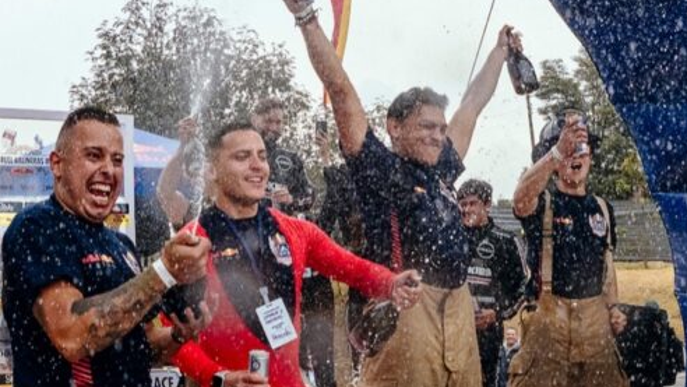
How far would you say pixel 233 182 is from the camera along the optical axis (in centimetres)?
343

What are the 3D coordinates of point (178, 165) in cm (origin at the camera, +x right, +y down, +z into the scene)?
(-87, -14, 536)

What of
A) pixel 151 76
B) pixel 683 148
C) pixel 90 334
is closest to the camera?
pixel 90 334

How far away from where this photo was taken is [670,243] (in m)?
6.18

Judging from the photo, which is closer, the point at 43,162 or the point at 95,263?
the point at 95,263

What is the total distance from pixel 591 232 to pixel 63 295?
2.92m

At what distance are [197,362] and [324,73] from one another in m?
1.13

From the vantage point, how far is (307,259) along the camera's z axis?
12.0 ft

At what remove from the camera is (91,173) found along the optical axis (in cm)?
275

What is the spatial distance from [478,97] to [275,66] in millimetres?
14999

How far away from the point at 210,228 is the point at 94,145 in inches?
29.5

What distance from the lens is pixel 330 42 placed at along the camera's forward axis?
3.59 meters

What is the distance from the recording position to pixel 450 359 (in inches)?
148

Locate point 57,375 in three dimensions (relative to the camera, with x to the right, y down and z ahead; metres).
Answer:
(-0.75, 0.48, 2.62)

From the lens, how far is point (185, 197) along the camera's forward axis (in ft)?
17.7

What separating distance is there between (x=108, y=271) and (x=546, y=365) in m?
2.67

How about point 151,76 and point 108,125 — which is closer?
point 108,125

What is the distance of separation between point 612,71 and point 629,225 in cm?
1648

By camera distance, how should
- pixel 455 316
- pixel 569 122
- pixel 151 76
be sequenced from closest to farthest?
pixel 455 316 < pixel 569 122 < pixel 151 76

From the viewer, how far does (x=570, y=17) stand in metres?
5.97

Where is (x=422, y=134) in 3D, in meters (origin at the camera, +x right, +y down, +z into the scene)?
(0.31, -0.23, 3.86)

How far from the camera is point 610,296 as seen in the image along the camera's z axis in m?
4.83

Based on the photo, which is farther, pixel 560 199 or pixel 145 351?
pixel 560 199
